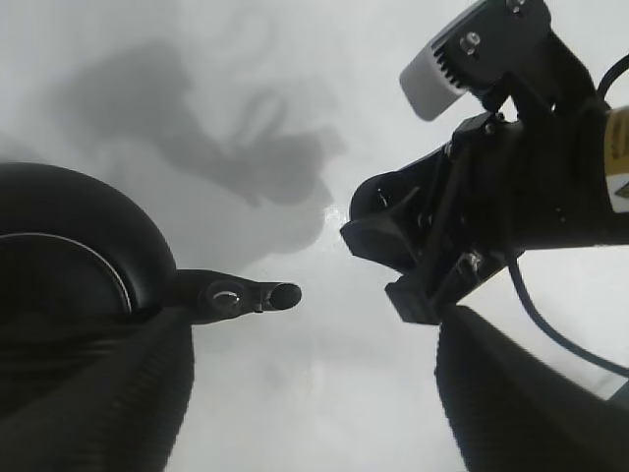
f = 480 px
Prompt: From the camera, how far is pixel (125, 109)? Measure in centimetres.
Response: Approximately 29.5 cm.

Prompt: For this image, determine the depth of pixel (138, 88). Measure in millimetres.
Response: Approximately 300 mm.

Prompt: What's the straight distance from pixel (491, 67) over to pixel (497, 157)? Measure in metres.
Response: Approximately 0.038 m.

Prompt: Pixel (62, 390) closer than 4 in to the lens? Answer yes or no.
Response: Yes.

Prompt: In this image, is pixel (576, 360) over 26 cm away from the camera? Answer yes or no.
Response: Yes.

